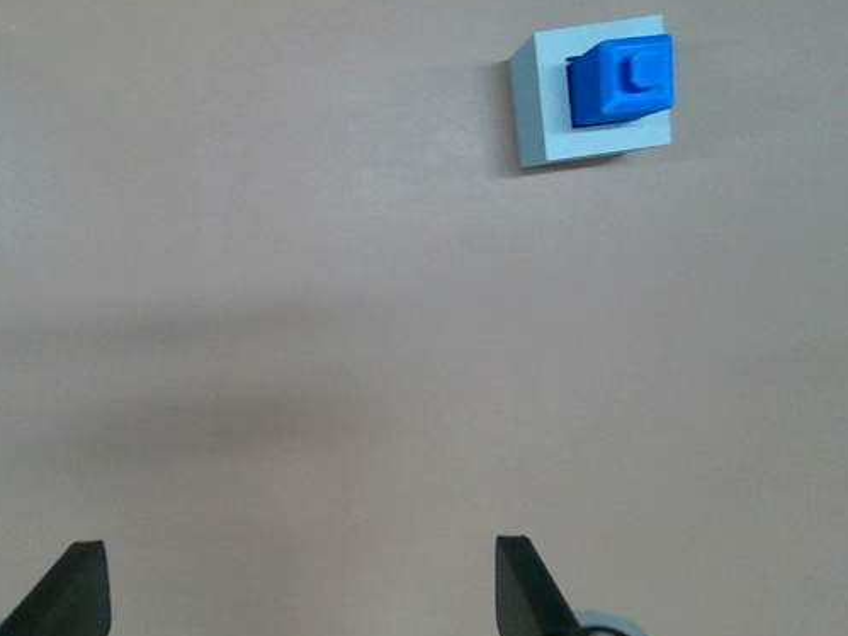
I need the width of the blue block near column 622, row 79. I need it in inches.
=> around 2.6 inches
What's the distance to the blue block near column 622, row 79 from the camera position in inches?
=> around 16.3 inches
